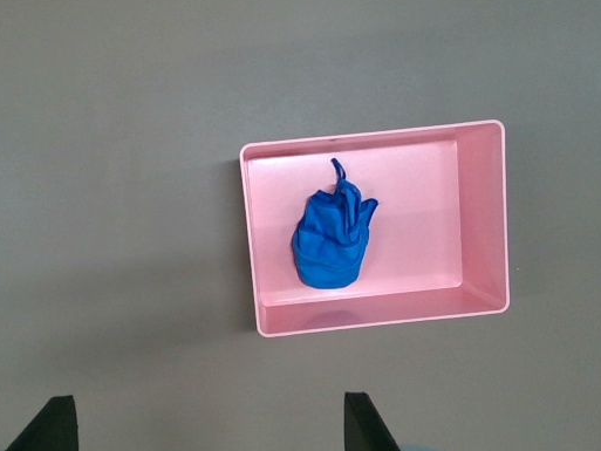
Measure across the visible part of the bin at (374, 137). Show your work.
Physical size ≈ 33.1 cm
Opposite edges: (248, 241), (506, 216)
Apparent size = sqrt((506 - 248)^2 + (241 - 216)^2) = 259 px
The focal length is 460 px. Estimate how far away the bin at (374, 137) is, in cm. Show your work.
Depth = focal length * physical size / apparent size = 460 * 33.1 / 259 = 58.8 cm
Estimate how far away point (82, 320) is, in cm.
66.5
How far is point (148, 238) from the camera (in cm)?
65.0
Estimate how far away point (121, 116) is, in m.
0.628
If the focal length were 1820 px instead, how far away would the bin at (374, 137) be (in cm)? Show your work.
Depth = focal length * physical size / apparent size = 1820 * 33.1 / 259 = 232.6 cm
